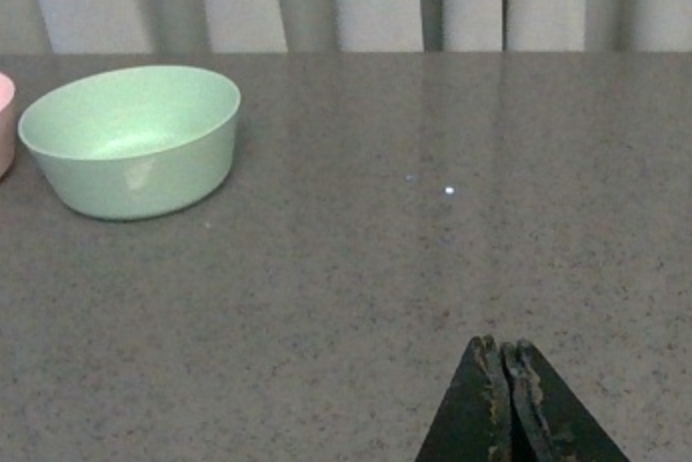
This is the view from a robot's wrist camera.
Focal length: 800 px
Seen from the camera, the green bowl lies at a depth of 495 mm.
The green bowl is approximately 108 mm in width.
